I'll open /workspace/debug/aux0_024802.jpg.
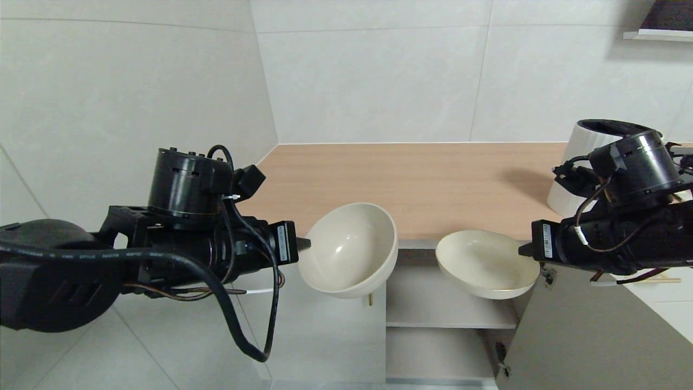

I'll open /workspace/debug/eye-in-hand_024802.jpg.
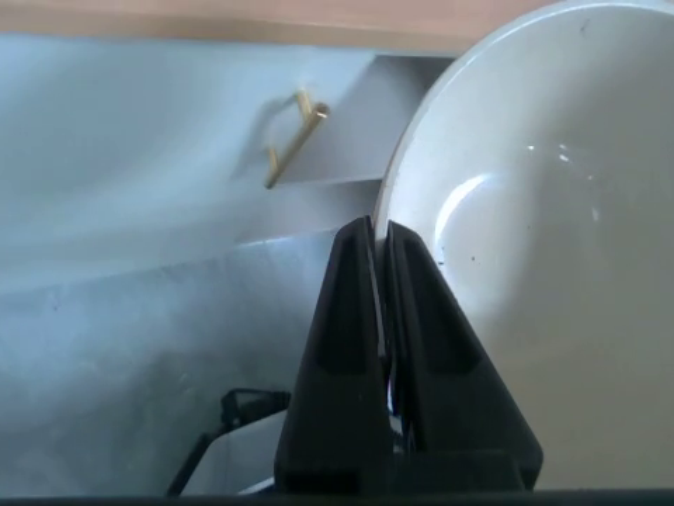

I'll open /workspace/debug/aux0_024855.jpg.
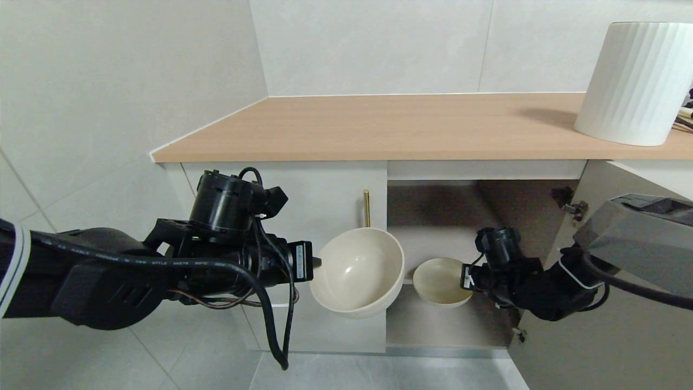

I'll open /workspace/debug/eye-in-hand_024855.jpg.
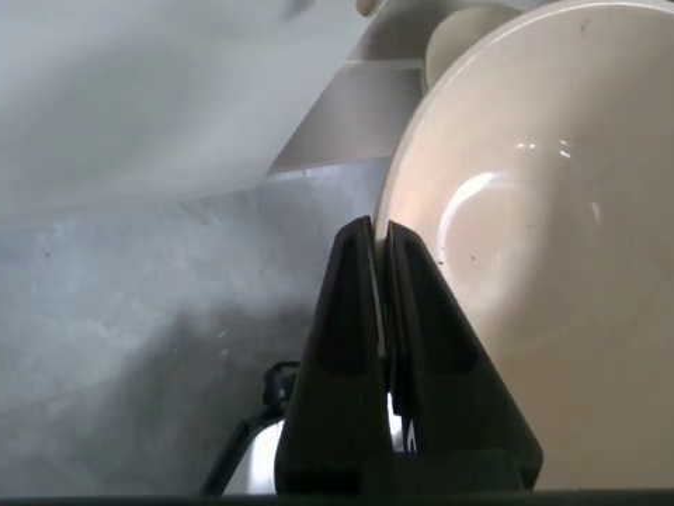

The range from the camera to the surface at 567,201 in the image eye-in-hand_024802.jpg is 18cm.
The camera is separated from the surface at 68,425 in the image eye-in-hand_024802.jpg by 79cm.
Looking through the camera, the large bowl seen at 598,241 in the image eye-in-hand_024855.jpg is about 17cm away.
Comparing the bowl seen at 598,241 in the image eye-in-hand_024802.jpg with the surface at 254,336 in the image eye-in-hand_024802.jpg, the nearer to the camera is the bowl seen at 598,241 in the image eye-in-hand_024802.jpg.
